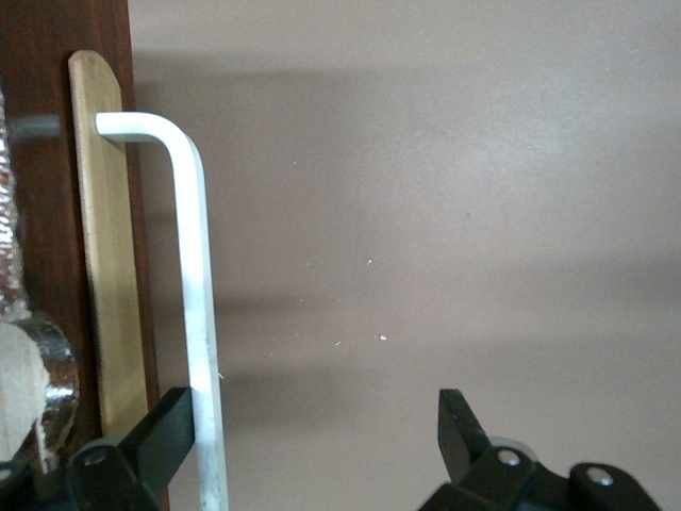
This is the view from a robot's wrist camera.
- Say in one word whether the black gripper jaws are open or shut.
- Open
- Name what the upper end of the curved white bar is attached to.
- A long tan plate
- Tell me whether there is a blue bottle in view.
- No, there isn't one.
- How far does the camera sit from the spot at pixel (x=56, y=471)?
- 0.110m.
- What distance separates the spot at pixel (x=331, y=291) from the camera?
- 0.290m.
